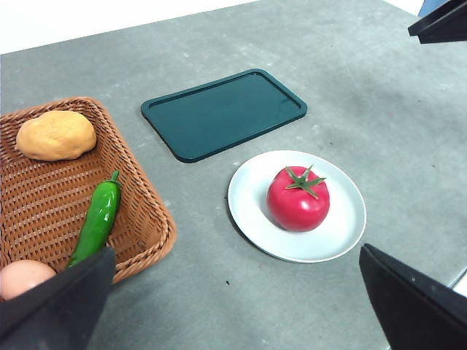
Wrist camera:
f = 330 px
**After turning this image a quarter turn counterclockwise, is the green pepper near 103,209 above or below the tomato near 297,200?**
below

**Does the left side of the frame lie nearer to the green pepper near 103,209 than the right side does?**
yes

